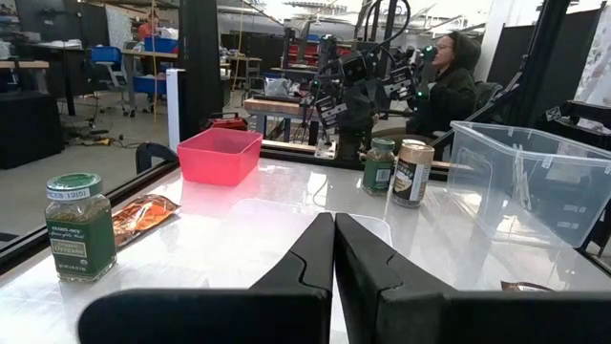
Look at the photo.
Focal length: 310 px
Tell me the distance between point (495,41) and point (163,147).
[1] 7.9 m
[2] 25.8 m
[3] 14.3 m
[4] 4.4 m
[4]
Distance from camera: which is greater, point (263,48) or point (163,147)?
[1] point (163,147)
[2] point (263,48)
[2]
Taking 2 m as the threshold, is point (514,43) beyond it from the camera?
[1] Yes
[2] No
[1]
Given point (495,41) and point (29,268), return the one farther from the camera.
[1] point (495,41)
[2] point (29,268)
[1]
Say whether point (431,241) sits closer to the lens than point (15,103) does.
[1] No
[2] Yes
[2]
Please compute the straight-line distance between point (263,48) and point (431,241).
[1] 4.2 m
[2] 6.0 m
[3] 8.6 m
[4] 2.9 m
[1]
